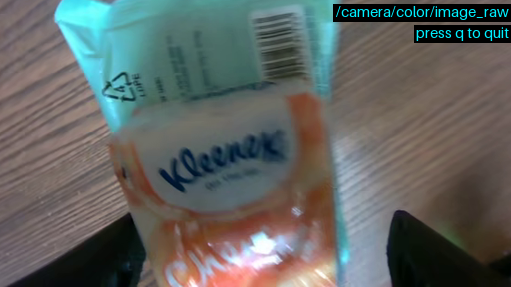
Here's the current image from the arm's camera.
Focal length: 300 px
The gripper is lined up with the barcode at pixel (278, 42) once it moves 0.6 cm to the right and 5.4 cm up.
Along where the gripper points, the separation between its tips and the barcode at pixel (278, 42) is 1.9 cm.
